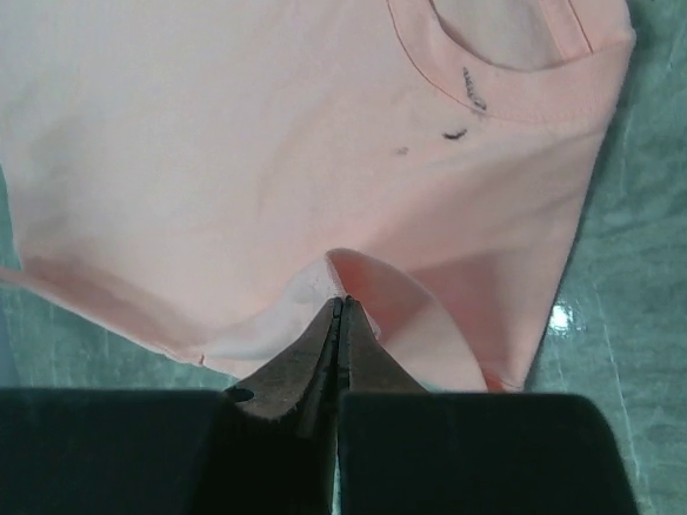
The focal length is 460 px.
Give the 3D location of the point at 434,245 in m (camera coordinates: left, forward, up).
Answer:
(-0.047, 0.238, 0.006)

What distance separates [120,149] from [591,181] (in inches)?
14.92

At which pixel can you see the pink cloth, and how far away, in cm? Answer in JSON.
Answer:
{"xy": [209, 126], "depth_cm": 33.1}

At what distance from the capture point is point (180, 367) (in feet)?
1.350

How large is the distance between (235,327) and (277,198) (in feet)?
0.360

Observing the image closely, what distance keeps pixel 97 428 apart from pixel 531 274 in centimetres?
20.5

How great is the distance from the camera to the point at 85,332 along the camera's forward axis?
521mm

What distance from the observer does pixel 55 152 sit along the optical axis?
0.490 m

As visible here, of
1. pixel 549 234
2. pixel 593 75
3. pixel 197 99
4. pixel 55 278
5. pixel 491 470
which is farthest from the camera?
pixel 55 278

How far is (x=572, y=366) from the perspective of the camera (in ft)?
0.675

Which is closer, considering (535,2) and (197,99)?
(535,2)

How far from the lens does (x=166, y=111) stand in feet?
1.180

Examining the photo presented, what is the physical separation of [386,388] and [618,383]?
165 mm

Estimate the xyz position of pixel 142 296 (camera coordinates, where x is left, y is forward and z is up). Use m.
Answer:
(0.183, 0.428, -0.036)

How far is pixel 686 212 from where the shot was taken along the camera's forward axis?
17.0 cm

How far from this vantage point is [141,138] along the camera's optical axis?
0.387 m

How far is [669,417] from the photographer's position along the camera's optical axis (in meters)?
0.185

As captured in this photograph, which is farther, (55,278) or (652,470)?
(55,278)
